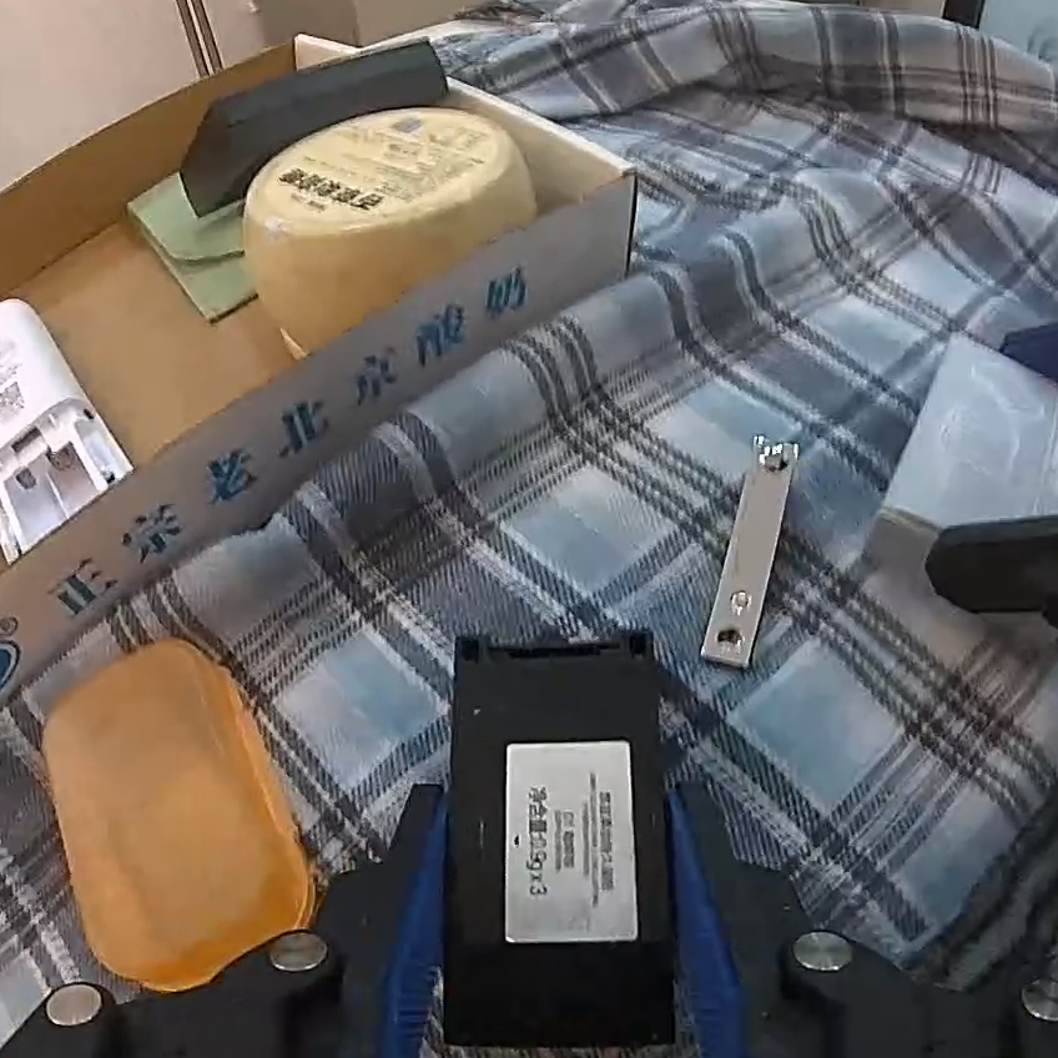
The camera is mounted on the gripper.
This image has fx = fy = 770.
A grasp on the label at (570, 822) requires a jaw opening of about 19 mm.
